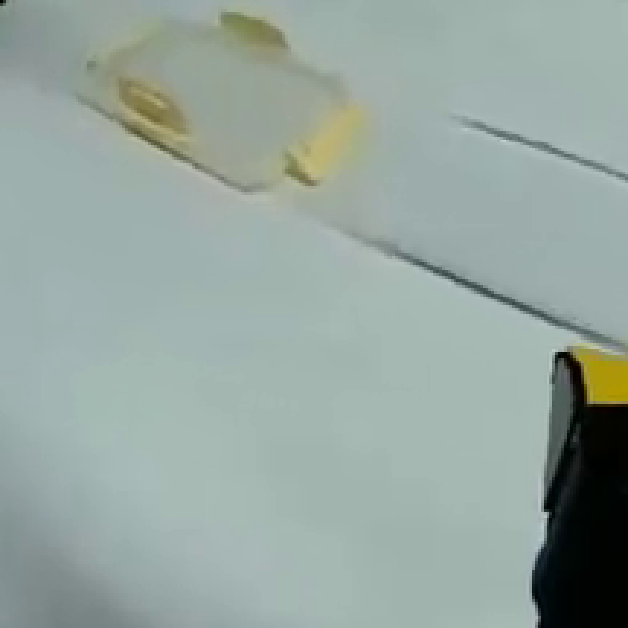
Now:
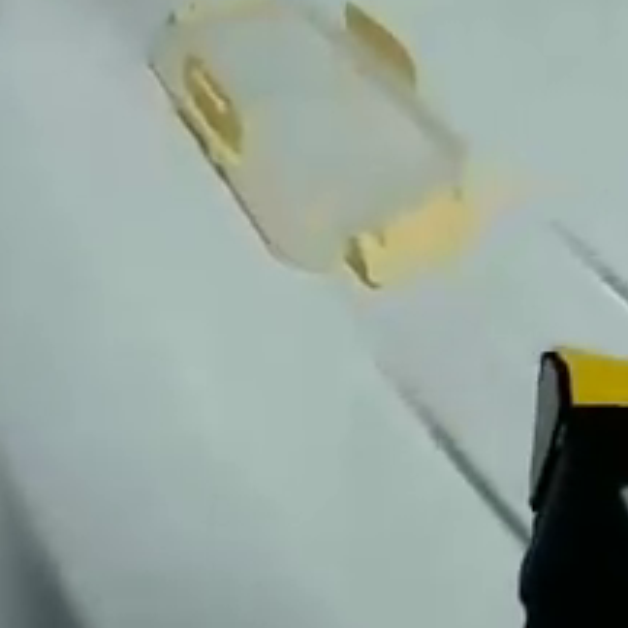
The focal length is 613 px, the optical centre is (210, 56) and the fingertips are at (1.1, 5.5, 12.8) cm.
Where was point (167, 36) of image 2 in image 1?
[91, 77]
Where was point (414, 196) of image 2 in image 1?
[318, 119]
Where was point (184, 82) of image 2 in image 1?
[122, 101]
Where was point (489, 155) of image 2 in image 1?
[365, 77]
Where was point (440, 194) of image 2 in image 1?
[333, 112]
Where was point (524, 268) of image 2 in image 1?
[420, 139]
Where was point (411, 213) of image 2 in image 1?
[322, 130]
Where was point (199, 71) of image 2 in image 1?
[135, 88]
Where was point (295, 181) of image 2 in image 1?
[232, 139]
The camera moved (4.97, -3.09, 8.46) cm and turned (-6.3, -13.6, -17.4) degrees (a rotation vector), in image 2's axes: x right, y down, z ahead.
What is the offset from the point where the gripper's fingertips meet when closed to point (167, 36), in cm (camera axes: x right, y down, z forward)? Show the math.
Match in image 1: (91, 77)
Lens distortion: small
With the camera's turn undone = (91, 77) rotated by (6.3, 13.6, 17.4) degrees = (245, -4)
Parallax in x = 245 - 167 = 78 px
Pixels from centre = 245 - 210 = 35 px
Depth = (focal length · move right - pixels from centre · move ahead) / parallax = (613 · 4.97 - 35 · 8.46) / 78 = (3046.61 - 296.1) / 78 = 2750.51 / 78 = 35.3 cm
Right of the camera = (x - centre x) · depth / focal length = (167 - 210) · 35.3 / 613 = -2.5 cm
Down from the camera = (y - centre y) · depth / focal length = (36 - 56) · 35.3 / 613 = -1.2 cm
Offset = (right, down, depth) - fingertips = (-2.5, -1.2, 35.3) - (1.1, 5.5, 12.8) = (-3.6, -6.7, 22.5) cm
Is that point where the fingertips would close? no
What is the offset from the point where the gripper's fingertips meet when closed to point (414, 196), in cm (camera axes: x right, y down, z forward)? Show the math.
Match in image 1: (318, 119)
Lens distortion: large, but it has little effect on this depth
With the camera's turn undone = (318, 119) rotated by (6.3, 13.6, 17.4) degrees = (458, 108)
Parallax in y = 108 - 196 = -88 px
Pixels from centre = 108 - 56 = 52 px
Depth = (focal length · move down - pixels from centre · move ahead) / parallax = (613 · (-3.09) - 52 · 8.46) / (-88) = (-1894.17 - 439.92) / (-88) = -2334.09 / (-88) = 26.5 cm
Right of the camera ≈ 9.3 cm
Down from the camera ≈ 6.4 cm
Offset = (right, down, depth) - fingertips = (9.3, 6.4, 26.5) - (1.1, 5.5, 12.8) = (8.2, 0.9, 13.7) cm
Is that point where the fingertips would close? no
